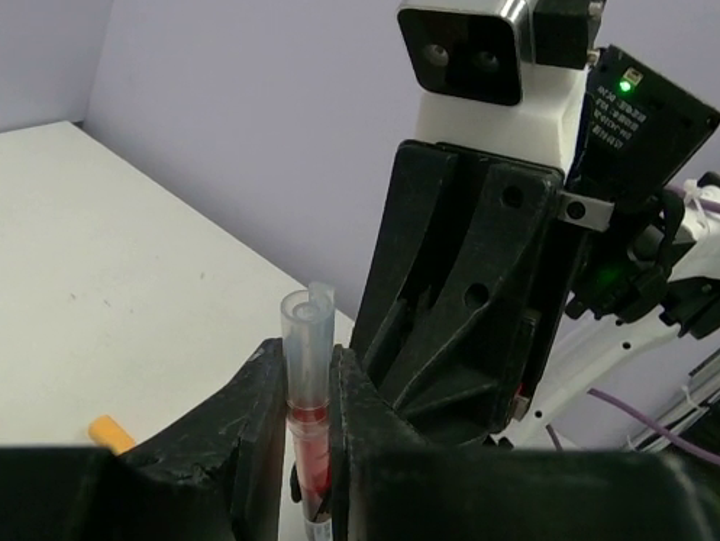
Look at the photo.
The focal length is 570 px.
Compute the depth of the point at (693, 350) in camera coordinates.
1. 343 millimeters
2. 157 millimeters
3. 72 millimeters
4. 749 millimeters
4
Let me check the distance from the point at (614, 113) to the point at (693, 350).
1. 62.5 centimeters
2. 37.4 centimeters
1
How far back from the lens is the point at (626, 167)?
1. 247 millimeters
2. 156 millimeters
1
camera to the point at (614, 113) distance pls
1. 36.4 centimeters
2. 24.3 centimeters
2
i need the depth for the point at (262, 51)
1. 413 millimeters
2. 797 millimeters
2
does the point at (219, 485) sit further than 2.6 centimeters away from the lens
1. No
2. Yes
2
